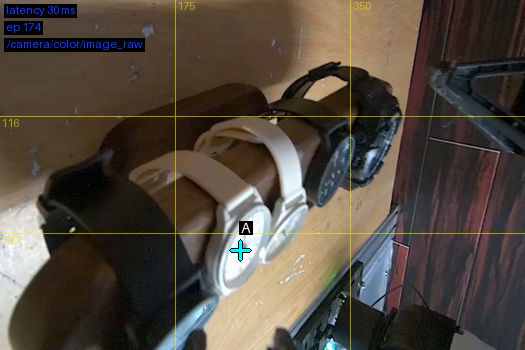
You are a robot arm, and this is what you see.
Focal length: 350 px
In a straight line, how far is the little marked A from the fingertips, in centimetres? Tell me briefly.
3.5 centimetres, roughly.
